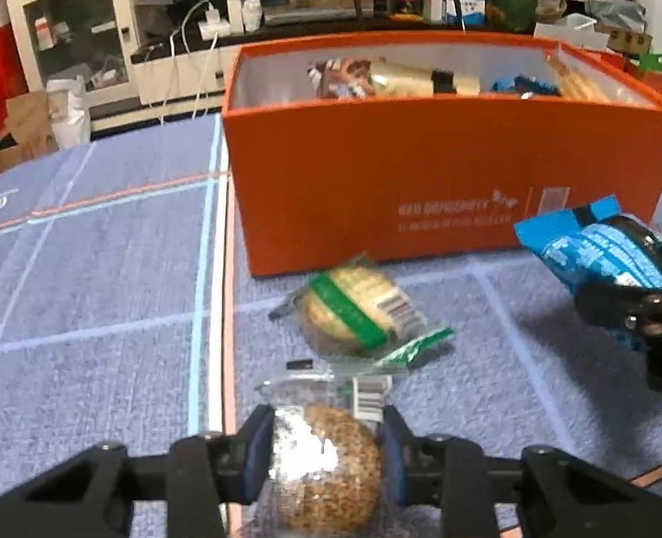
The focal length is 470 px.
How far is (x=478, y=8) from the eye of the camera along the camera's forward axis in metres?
1.360

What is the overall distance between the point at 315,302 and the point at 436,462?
0.140 meters

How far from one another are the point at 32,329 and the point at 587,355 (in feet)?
1.095

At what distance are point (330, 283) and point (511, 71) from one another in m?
0.278

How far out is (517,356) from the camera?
223 millimetres

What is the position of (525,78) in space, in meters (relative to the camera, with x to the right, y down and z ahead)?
(0.148, -0.149, 0.316)

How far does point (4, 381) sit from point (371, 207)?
0.242 m

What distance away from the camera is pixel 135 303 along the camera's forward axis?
0.270 metres

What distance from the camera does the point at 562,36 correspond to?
1340 millimetres

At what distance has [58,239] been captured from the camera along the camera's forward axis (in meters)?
0.335

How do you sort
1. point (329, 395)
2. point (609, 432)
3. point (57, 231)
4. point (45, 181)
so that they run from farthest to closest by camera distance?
point (45, 181) > point (57, 231) > point (609, 432) > point (329, 395)

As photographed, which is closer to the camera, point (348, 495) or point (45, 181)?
point (348, 495)

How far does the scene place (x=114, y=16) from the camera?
4.433 ft

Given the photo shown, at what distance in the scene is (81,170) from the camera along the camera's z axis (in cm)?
43.3

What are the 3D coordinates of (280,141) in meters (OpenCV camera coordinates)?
(-0.025, -0.062, 0.222)

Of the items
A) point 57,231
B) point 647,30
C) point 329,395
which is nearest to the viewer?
point 329,395

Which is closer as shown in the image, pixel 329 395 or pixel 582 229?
pixel 329 395

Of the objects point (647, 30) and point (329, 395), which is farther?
point (647, 30)

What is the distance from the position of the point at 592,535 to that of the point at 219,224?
30.8 cm

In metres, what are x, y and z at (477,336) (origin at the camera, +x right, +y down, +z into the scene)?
(0.077, 0.035, 0.235)

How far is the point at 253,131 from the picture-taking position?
0.710 feet

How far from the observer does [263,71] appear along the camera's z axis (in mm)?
354

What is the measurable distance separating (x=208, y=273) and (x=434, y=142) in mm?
157
